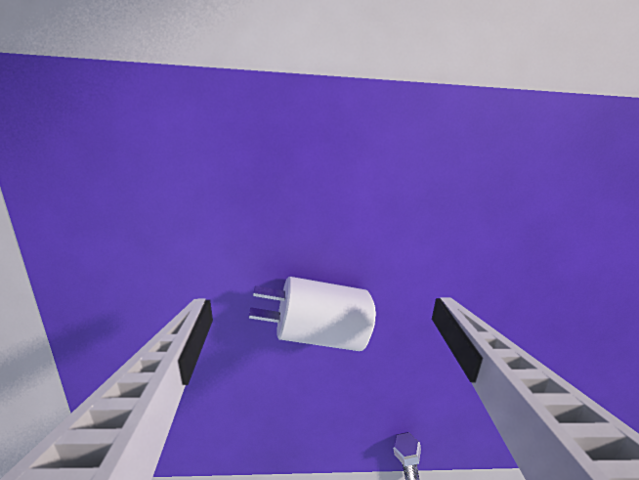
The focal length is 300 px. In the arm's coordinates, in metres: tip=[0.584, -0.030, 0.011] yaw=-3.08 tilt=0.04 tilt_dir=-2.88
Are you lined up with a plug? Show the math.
Plug: pixel (319, 313)
Where the gripper would land: (314, 259)
Gap right in the picture ≈ 0.000 m
Gap up in the picture ≈ -0.014 m
Picture right, in the arm's axes = (cos(yaw), sin(yaw)) = (cos(-3.08), sin(-3.08)) = (-0.998, -0.062)
Picture up, in the arm's axes = (-sin(yaw), cos(yaw)) = (0.062, -0.998)
Move = gap right * picture right + gap up * picture up = 0.000 * (-0.998, -0.062) + (-0.014) * (0.062, -0.998) = (-0.001, 0.014) m
Goal = tip + move = (0.584, -0.030) + (-0.001, 0.014) = (0.583, -0.016) m
Distance to move = sqrt((-0.001)^2 + 0.014^2) = 0.014 m
Lined up (within 0.02 m)? 0.014 < 0.02, so yes
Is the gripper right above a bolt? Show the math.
Bolt: pixel (408, 458)
Where the gripper would land: (314, 259)
Gap right in the picture ≈ 0.061 m
Gap up in the picture ≈ -0.135 m
Picture right, in the arm's axes = (cos(yaw), sin(yaw)) = (cos(-3.08), sin(-3.08)) = (-0.998, -0.062)
Picture up, in the arm's axes = (-sin(yaw), cos(yaw)) = (0.062, -0.998)
Move = gap right * picture right + gap up * picture up = 0.061 * (-0.998, -0.062) + (-0.135) * (0.062, -0.998) = (-0.069, 0.131) m
Goal = tip + move = (0.584, -0.030) + (-0.069, 0.131) = (0.515, 0.101) m
Distance to move = sqrt((-0.069)^2 + 0.131^2) = 0.148 m
Lined up (within 0.02 m)? 0.148 >= 0.02, so no
